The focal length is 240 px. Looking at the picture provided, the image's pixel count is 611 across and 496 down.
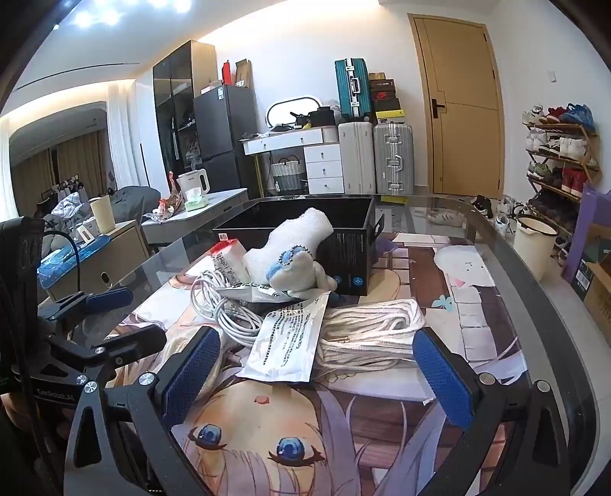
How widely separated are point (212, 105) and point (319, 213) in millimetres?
2643

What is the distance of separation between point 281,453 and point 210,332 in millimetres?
90

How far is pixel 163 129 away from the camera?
2.242 metres

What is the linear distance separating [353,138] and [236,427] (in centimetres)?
210.4

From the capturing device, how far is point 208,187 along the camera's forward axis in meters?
1.391

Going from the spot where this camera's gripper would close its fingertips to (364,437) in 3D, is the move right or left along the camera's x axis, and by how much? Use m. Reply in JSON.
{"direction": "right", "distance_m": 0.028}

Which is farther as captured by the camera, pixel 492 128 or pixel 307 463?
pixel 492 128

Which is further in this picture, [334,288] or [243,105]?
[243,105]

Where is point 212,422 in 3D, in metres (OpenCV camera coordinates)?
(-0.073, 0.111, 0.126)

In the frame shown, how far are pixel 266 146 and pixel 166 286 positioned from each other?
7.101 ft

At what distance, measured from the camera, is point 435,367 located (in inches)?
3.13

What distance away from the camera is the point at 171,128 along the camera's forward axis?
2217 millimetres

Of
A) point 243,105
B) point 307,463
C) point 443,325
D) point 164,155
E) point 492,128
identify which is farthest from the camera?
point 164,155

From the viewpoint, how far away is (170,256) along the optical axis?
41.3 cm

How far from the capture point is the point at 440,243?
0.326 meters

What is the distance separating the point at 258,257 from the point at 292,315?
6.5cm

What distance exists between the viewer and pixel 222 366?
172mm

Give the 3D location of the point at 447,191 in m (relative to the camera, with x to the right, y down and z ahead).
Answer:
(1.425, -0.803, 2.186)

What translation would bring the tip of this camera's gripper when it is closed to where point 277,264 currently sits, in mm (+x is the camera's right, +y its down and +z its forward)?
(-30, -37, 39)

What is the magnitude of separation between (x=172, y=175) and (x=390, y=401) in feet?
5.216

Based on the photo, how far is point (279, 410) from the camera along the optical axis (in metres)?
0.137

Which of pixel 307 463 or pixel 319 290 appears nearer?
pixel 307 463

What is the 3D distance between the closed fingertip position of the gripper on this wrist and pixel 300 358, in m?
0.034

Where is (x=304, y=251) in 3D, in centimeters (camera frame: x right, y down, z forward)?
(-0.9, -1.0, 16.7)

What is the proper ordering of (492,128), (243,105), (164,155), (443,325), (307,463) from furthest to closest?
(164,155), (243,105), (492,128), (443,325), (307,463)

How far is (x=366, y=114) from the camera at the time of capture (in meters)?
1.716

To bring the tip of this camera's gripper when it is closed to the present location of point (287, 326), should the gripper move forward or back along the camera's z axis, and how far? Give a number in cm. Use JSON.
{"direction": "forward", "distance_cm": 5.4}
